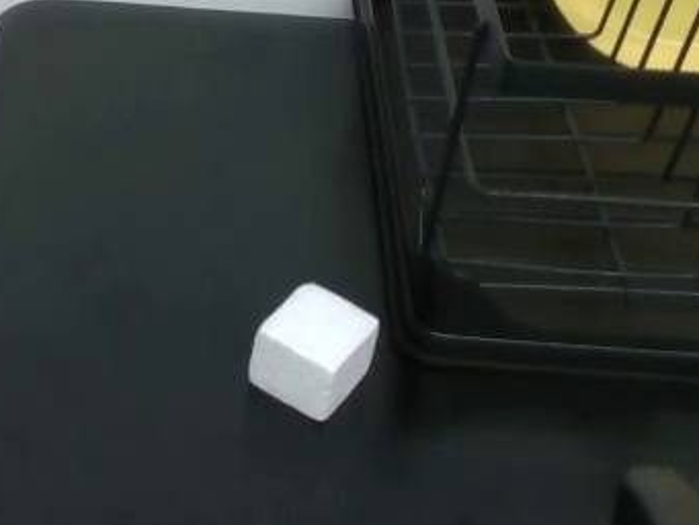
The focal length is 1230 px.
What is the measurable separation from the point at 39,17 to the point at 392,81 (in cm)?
19.7

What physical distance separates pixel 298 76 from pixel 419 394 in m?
0.23

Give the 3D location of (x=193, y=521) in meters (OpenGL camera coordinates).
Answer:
(-0.052, -0.087, -0.415)

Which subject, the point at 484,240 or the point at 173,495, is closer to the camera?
the point at 173,495

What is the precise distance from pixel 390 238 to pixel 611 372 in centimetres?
10.6

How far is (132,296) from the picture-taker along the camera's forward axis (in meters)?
0.49

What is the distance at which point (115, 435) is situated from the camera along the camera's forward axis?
43.7cm

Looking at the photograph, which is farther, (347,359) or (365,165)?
(365,165)

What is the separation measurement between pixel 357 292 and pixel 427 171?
0.06 meters

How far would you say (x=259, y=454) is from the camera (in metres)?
0.44

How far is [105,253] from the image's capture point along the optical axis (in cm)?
51.1

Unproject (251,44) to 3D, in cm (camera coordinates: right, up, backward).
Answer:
(-5.2, 11.7, -65.6)

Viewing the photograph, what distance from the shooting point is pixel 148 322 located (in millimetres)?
483

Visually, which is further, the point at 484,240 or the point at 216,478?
the point at 484,240

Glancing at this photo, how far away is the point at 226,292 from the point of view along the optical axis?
50.3 cm

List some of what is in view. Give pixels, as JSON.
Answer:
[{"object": "rack", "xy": [480, 66]}]

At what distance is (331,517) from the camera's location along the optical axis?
42.4 cm

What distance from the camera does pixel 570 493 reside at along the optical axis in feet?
1.47
